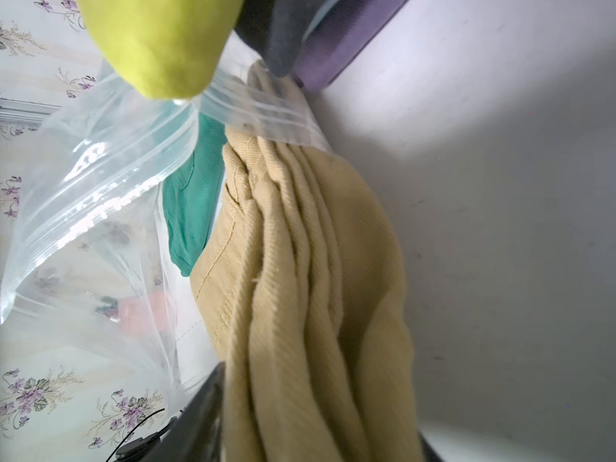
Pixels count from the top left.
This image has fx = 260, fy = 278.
* **proximity winner pixel (550, 176) vs pixel (151, 41):** pixel (151, 41)
* **depth of pixel (322, 290):** 0.09 m
* **depth to pixel (380, 86):** 0.12 m
* **pixel (503, 235) camera depth:** 0.09 m
* **pixel (418, 141) range from camera:** 0.11 m
